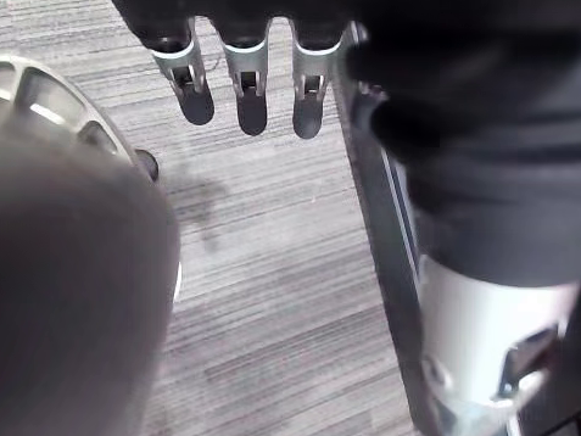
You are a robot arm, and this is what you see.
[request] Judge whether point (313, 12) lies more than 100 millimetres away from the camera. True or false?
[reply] False.
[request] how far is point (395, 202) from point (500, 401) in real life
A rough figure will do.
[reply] 455 millimetres.
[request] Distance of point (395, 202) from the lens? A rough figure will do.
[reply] 532 millimetres.
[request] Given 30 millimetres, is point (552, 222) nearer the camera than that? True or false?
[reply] False.
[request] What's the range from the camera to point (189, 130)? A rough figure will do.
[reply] 576 millimetres.
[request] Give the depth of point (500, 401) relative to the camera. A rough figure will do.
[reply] 93 millimetres.
